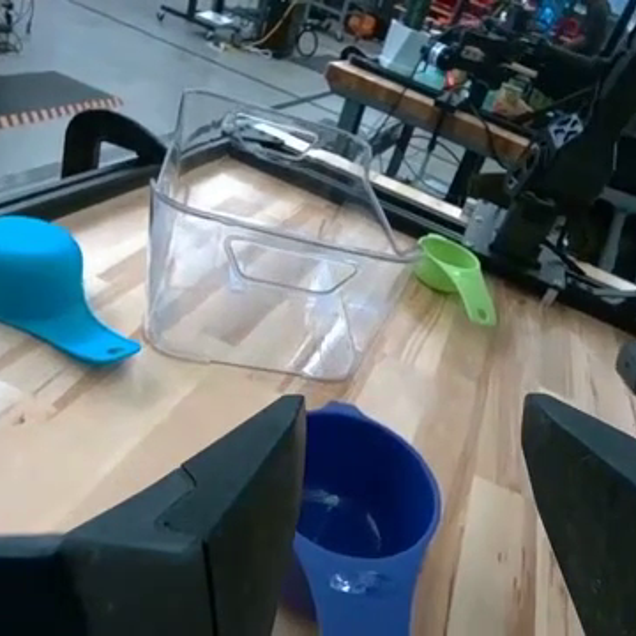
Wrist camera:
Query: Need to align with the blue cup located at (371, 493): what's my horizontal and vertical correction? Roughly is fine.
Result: 0 inches left and 5 inches down.
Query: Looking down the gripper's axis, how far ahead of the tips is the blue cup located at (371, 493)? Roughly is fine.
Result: 5 inches.
